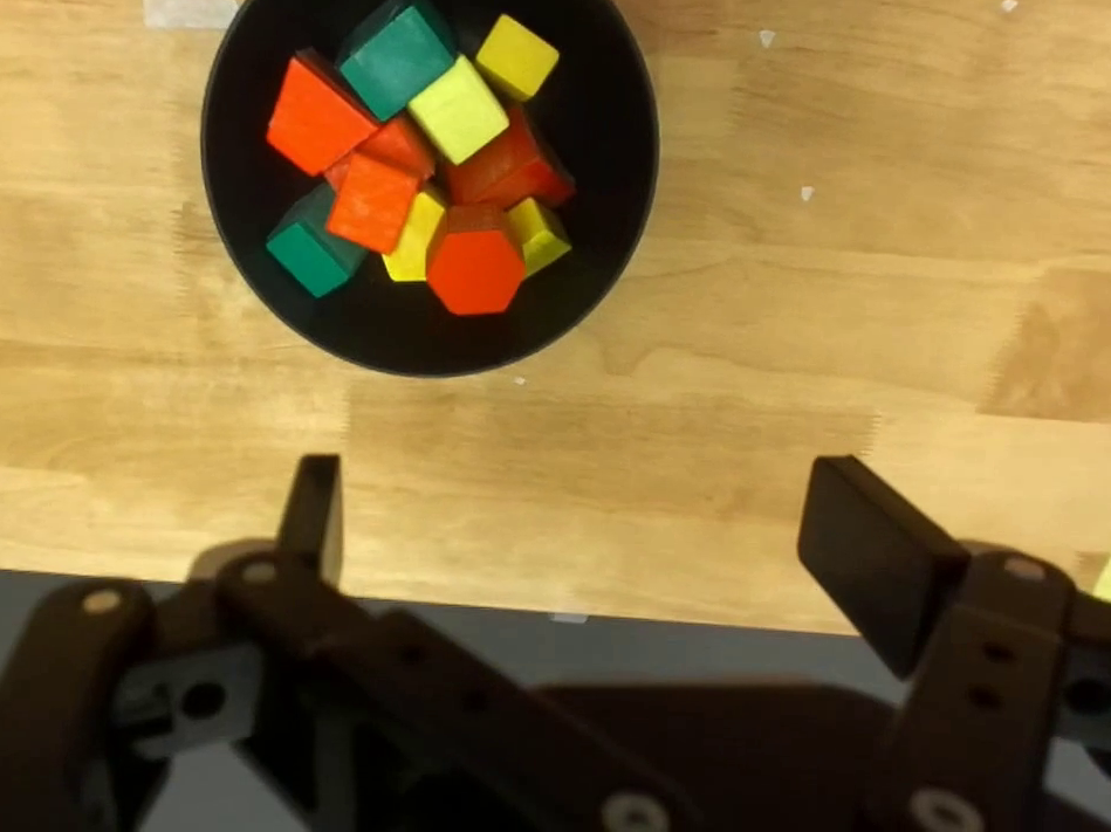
A grasp on the orange block located at x=322, y=122 requires a jaw opening of about 0.036 meters.
A string stretched from the orange block located at x=322, y=122 to the round black bowl located at x=379, y=324 would measure 0.089 meters.
The width of the bright orange-red block located at x=478, y=272 is 0.038 meters.
The distance from the red block located at x=514, y=172 to the bright orange-red block located at x=478, y=272 is 0.042 meters.
From the viewpoint of this photo, the round black bowl is 0.377 meters away.
